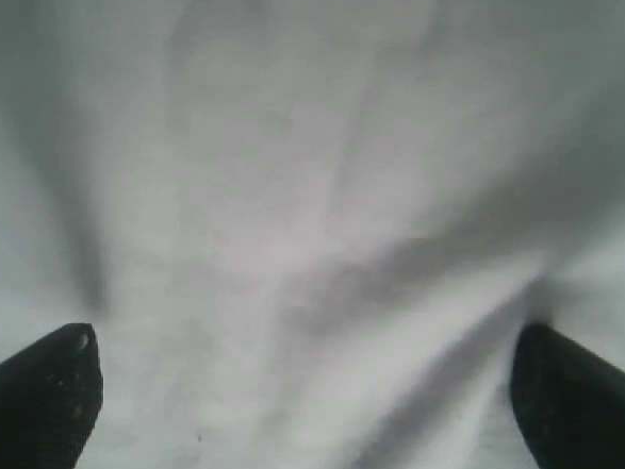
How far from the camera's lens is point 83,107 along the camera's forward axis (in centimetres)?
12.1

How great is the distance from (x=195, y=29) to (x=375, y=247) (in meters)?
0.063

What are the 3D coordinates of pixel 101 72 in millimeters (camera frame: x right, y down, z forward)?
(-48, -37, 118)

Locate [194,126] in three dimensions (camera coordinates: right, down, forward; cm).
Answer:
(-2.7, -2.5, 12.0)

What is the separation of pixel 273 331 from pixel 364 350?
0.023 meters

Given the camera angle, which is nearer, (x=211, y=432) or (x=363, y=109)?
(x=363, y=109)

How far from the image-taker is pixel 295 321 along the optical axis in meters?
0.131

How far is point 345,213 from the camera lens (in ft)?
0.398

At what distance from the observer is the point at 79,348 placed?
108 millimetres

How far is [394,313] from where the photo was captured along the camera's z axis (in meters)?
0.127

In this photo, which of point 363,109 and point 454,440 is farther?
point 454,440

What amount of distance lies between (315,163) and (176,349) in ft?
0.202

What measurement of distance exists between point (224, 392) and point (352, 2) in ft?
0.329

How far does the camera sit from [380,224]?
0.121 meters

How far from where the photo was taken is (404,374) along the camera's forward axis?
0.431ft

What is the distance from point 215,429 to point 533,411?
80mm

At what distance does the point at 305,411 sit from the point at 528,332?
0.193 feet

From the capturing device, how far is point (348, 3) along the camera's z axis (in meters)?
0.108

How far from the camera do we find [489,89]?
11.0 cm

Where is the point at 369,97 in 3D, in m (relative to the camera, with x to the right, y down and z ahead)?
(0.012, -0.030, 0.113)

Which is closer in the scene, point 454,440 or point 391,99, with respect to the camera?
point 391,99
